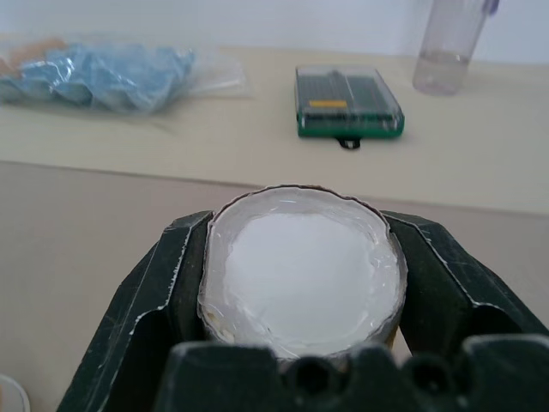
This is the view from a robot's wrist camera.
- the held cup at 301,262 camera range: 0.08 m
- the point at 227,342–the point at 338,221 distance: 0.04 m
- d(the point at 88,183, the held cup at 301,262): 0.28 m
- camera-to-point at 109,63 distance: 0.42 m
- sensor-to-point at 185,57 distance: 0.47 m
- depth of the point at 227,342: 0.07 m
